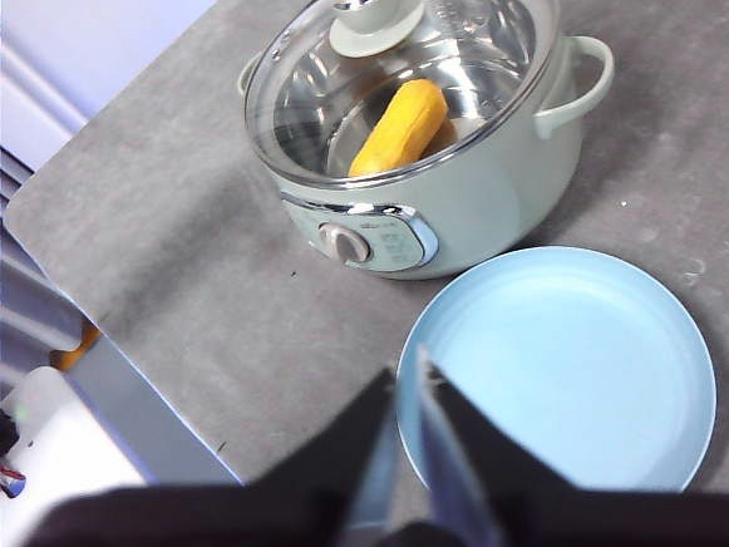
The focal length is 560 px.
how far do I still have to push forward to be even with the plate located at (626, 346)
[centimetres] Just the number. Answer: 21.4
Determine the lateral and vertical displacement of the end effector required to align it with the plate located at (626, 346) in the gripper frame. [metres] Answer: right: 0.142 and down: 0.111
